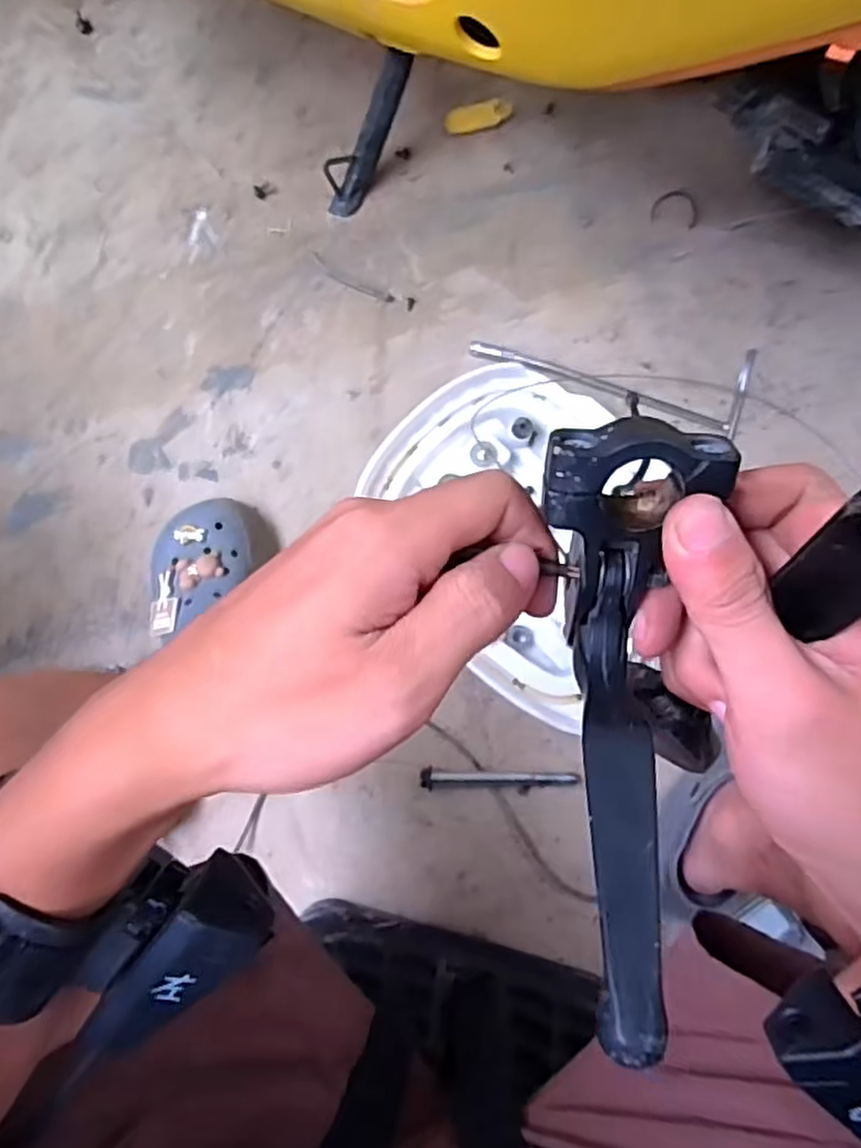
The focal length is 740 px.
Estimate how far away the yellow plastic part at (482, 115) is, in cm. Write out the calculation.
Opposite edges: (444, 125), (513, 109)
Real size: about 7.8 cm
Size in pixels = sqrt((513 - 444)^2 + (125 - 109)^2) = 71 px
Distance from the camera = focal length * real size / size in pixels = 740 * 7.8 / 71 = 81.3 cm
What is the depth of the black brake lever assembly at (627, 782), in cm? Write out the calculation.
Opposite edges: (697, 432), (619, 1065)
Real size: about 16.8 cm
Size in pixels = sqrt((697 - 619)^2 + (1065 - 432)^2) = 638 px
Distance from the camera = focal length * real size / size in pixels = 740 * 16.8 / 638 = 19.5 cm
